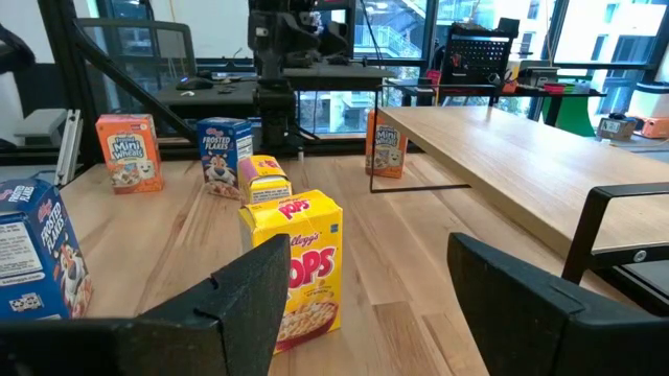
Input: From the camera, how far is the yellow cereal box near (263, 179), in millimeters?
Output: The distance from the camera to the yellow cereal box near (263, 179) is 311 mm.
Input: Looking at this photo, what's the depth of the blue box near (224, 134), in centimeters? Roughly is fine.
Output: Measured from the camera, the blue box near (224, 134) is 51 cm away.
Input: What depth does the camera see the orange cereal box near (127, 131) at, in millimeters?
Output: In camera coordinates, the orange cereal box near (127, 131) has a depth of 521 mm.
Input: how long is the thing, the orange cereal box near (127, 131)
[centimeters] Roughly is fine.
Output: The longest measurement of the orange cereal box near (127, 131) is around 13 cm.
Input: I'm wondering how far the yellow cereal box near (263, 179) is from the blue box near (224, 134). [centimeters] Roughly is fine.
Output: A straight line from the blue box near (224, 134) to the yellow cereal box near (263, 179) would be 24 cm long.
